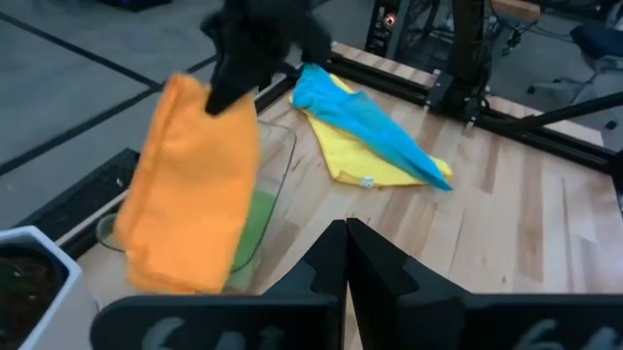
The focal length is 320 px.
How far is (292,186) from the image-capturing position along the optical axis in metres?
0.539

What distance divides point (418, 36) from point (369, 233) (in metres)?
3.160

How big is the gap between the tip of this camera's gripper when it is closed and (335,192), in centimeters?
43.2

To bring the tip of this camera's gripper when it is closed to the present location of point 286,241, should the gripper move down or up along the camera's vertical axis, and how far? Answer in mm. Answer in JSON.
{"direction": "down", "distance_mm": 75}

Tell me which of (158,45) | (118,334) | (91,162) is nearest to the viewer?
(118,334)

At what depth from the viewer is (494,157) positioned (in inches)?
26.10

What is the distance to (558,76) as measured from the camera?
9.445 ft

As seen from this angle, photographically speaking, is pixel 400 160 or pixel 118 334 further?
pixel 400 160

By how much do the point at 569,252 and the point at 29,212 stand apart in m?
1.870

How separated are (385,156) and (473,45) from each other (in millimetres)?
272

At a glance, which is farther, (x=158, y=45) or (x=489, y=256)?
(x=158, y=45)

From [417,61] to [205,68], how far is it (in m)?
1.683

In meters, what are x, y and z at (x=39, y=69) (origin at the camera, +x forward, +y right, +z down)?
(2.090, -1.843, -0.727)

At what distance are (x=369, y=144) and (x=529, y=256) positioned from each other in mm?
327

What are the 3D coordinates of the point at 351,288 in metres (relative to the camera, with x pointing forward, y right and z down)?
(0.092, 0.011, 0.032)

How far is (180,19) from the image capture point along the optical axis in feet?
9.497

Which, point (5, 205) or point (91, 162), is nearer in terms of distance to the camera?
point (5, 205)

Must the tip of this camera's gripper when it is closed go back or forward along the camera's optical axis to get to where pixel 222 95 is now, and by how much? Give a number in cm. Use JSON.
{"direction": "forward", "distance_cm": 17.2}

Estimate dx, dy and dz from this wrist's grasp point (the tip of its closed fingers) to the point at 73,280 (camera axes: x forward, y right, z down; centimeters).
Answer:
(14.3, -20.5, 6.4)

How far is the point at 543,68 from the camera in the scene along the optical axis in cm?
297.9

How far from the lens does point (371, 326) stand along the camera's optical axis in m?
0.075

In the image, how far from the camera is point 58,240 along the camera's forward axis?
0.409 meters

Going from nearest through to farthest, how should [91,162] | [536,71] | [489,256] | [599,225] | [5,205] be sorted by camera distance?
1. [489,256]
2. [599,225]
3. [5,205]
4. [91,162]
5. [536,71]

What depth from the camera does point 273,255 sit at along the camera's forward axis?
0.445m

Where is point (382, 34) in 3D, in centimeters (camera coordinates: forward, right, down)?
(277.4, 59.8, -126.9)

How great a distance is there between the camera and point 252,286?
410mm

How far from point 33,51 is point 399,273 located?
3.119m
